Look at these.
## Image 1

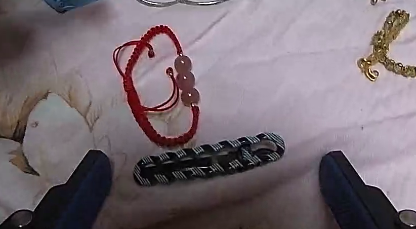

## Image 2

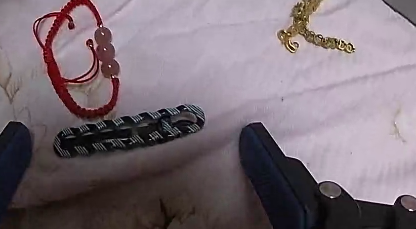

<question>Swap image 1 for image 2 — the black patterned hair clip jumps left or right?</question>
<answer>left</answer>
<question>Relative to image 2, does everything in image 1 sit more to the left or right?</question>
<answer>right</answer>
